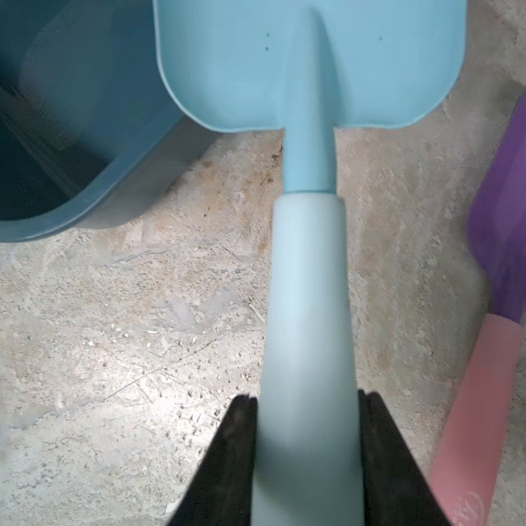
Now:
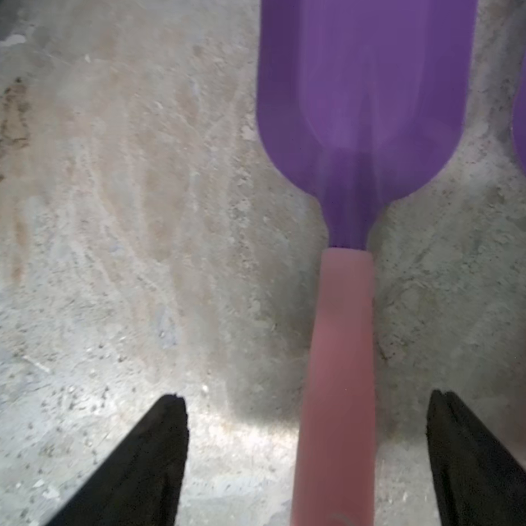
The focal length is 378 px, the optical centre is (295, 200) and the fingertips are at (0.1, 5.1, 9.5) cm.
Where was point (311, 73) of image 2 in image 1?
[508, 193]
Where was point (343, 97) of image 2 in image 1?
out of view
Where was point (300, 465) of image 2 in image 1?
[439, 457]
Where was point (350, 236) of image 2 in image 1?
[512, 312]
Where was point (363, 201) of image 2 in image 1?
[523, 292]
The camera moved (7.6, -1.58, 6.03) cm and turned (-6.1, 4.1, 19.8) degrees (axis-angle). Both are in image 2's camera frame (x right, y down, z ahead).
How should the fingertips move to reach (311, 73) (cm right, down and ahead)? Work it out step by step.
In image 1: (508, 193)
Lens distortion: small
Without the rotation = (508, 193) rotated by (6.1, -4.1, -19.8) degrees = (456, 88)
Disparity in x = 456 - 311 = 145 px
Pixels from centre = 456 - 295 = 161 px
Depth = (focal length · move right - pixels from centre · move ahead) / disparity = (378 · 7.6 - 161 · 6.03) / 145 = (2872.8 - 970.83) / 145 = 1901.97 / 145 = 13.1 cm
Right of the camera ≈ 0.5 cm
Down from the camera ≈ -4.1 cm
From the fingertips = (right, down, depth) - fingertips = (0.5, -4.1, 13.1) - (0.1, 5.1, 9.5) = (0.4, -9.2, 3.6) cm
Would the fingertips close on that exact spot? no
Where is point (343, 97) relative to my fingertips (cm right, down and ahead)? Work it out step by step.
In image 1: out of view, so can't triangulate
Depth ≈ 13.1 cm
Right of the camera ≈ 1.7 cm
Down from the camera ≈ -3.3 cm
From the fingertips = (right, down, depth) - fingertips = (1.7, -3.3, 13.1) - (0.1, 5.1, 9.5) = (1.6, -8.4, 3.6) cm
Would the fingertips close on that exact spot? no
